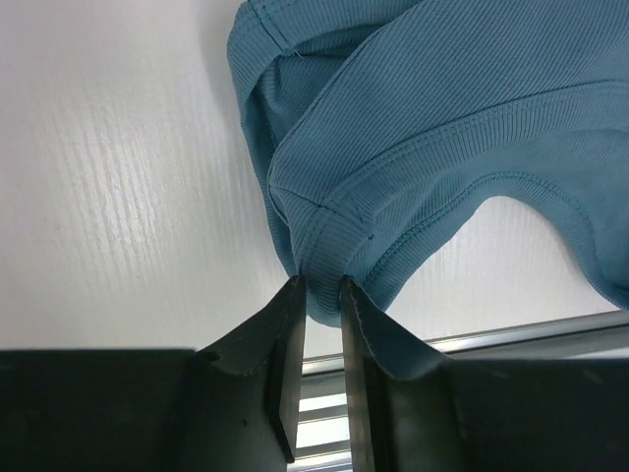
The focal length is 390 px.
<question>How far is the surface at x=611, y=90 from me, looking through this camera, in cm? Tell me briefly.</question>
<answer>Depth: 15.0 centimetres.</answer>
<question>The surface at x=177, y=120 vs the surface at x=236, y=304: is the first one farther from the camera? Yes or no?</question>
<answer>No.</answer>
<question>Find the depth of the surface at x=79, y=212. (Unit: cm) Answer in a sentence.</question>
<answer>I'd estimate 19.5 centimetres.</answer>
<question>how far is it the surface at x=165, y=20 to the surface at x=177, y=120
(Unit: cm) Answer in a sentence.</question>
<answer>I'd say 4.4 centimetres.</answer>
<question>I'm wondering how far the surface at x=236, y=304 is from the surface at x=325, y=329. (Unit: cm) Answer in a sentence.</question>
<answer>That's roughly 5.6 centimetres.</answer>
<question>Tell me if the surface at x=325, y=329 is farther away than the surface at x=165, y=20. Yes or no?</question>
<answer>Yes.</answer>
